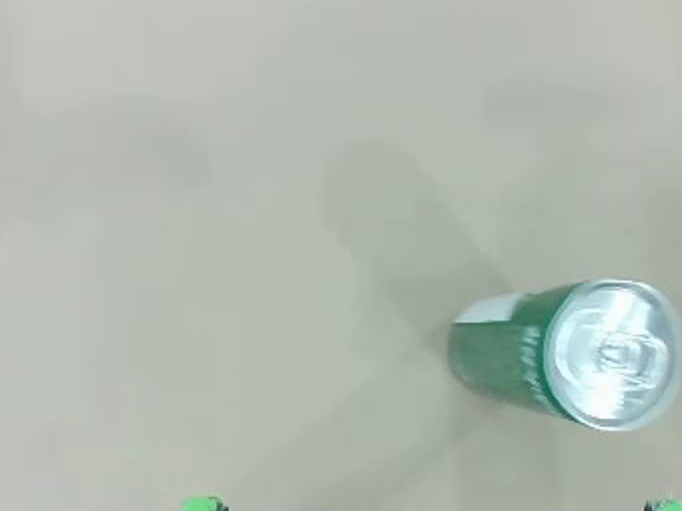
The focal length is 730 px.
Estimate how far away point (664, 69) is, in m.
0.41
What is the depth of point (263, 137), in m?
0.35
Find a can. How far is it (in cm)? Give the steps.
Location: (588, 353)
Edges: (567, 285), (567, 417)
Apparent span = 417 - 285 = 132 px
Real span ~ 4.6 cm
Depth = focal length * real span / apparent span = 730 * 4.6 / 132 = 25.4 cm
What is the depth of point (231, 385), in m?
0.34
